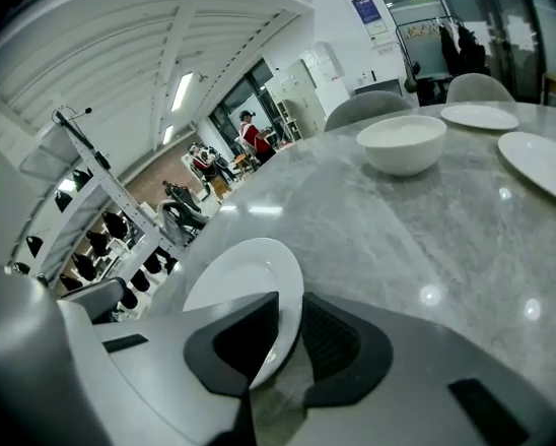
Query: What's the length of the vector from the surface at (292, 278) to the surface at (169, 117)?
Result: 504.8 cm
Query: What's the length of the vector from the surface at (352, 154) to the surface at (390, 215)?
Result: 16.1 cm
Query: What's the length of the vector from the surface at (164, 127) to the surface at (276, 110)?
Result: 322.8 cm
Query: I'm trying to figure out how much farther back the surface at (352, 154) is than the surface at (390, 215). Any idea?
Result: 11.3 cm
Query: How much distance separates the camera from the surface at (169, 117)?
Result: 313.4 cm
